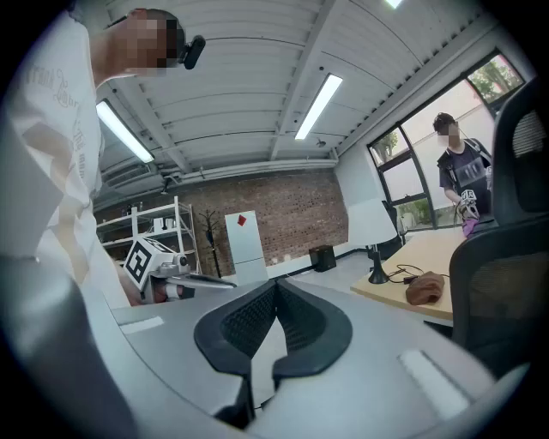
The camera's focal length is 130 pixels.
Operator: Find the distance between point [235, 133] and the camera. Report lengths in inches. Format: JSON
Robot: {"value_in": 80.4}
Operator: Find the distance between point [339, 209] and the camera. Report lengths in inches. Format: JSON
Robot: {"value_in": 132.5}
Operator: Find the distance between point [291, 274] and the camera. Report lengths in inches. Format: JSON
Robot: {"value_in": 109.1}
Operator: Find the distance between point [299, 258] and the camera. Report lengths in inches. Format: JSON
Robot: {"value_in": 114.7}
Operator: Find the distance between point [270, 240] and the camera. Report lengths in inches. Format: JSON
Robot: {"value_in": 112.1}
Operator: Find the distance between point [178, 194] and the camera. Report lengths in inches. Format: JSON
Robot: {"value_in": 99.5}
